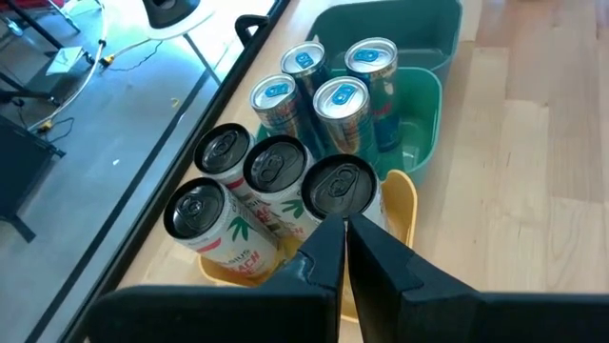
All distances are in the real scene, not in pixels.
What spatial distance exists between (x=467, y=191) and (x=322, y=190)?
210mm

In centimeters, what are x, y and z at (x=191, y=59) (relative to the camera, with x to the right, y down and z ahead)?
(-88.6, -88.1, 235.0)

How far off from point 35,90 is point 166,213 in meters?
3.37

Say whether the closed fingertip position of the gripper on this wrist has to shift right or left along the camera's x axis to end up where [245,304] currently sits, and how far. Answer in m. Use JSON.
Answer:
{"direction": "left", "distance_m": 0.017}

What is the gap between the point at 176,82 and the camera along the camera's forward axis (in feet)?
7.36

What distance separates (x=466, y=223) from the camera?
327 mm

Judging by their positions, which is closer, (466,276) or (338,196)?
(338,196)

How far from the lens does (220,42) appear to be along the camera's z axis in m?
2.26

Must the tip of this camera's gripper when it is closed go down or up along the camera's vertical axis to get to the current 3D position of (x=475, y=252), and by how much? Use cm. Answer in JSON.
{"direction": "down", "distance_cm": 6.0}

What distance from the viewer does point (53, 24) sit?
357.3cm

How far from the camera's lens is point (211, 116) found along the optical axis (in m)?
0.53

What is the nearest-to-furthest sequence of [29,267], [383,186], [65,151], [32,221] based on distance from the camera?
[383,186] < [29,267] < [32,221] < [65,151]

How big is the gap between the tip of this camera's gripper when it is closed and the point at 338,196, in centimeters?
10.7

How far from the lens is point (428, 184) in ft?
1.19

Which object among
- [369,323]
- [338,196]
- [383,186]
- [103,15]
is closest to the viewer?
[369,323]

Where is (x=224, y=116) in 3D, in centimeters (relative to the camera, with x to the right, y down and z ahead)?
(-14.6, -10.1, 53.9)

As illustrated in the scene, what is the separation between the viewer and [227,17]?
2410mm

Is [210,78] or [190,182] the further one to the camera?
[210,78]

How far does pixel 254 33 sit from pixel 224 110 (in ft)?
0.62

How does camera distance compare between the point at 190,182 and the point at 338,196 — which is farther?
the point at 190,182

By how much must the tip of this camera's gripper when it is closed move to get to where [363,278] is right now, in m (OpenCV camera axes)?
(0.004, 0.008, -0.030)

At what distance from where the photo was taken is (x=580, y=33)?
1.340 feet

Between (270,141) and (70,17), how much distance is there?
4.51 meters

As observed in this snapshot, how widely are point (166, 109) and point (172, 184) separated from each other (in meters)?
1.85

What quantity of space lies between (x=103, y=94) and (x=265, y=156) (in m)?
2.82

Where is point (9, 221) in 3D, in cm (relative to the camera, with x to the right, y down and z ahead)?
(-188.7, 29.8, 193.6)

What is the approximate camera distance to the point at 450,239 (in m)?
0.32
